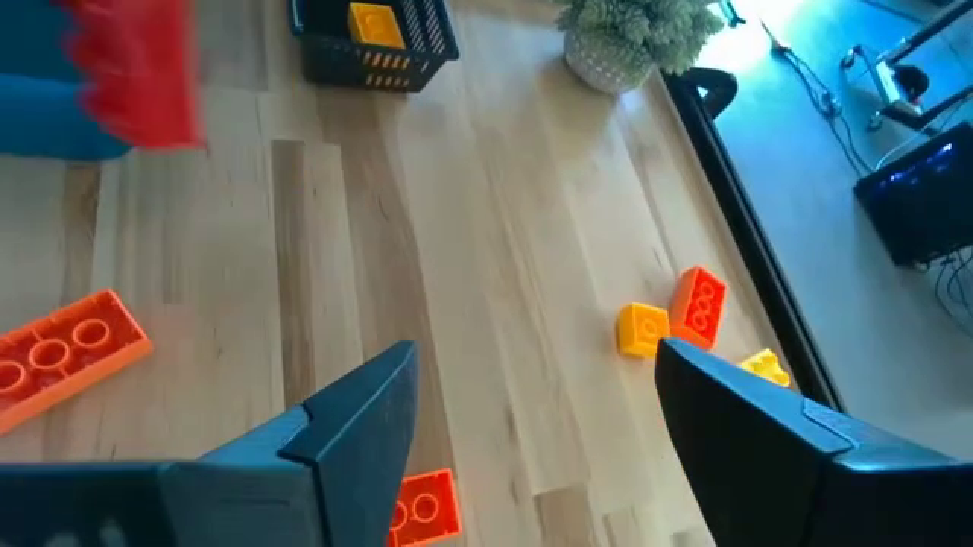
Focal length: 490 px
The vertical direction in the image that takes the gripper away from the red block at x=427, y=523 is up.
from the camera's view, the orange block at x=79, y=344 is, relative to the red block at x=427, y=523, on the left.
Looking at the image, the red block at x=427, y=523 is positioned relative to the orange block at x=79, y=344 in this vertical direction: down.
